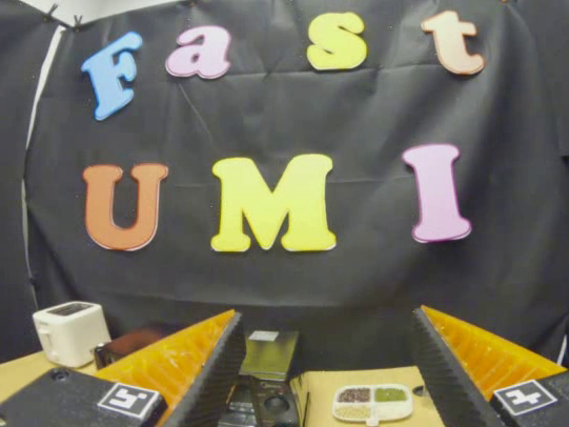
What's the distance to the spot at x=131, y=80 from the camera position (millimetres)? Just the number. 1024
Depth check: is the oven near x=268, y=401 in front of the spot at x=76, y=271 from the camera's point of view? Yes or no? Yes.
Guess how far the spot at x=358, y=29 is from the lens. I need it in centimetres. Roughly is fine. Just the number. 96
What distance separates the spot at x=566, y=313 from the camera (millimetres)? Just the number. 729
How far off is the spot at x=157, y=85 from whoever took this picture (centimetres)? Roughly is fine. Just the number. 104
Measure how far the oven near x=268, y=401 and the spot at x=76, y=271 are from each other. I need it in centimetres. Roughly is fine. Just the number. 83
